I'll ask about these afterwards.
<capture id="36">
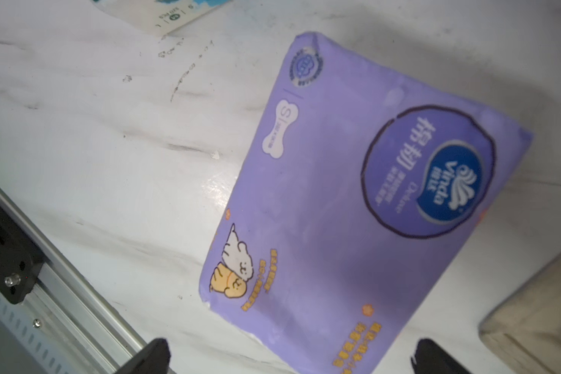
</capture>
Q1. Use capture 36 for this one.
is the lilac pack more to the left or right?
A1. right

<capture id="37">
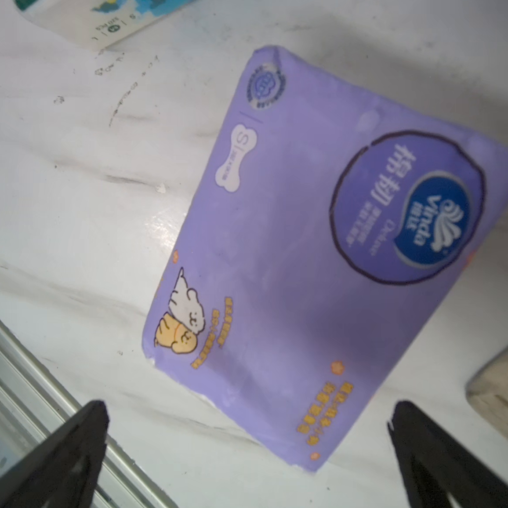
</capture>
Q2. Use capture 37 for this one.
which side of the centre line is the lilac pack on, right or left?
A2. right

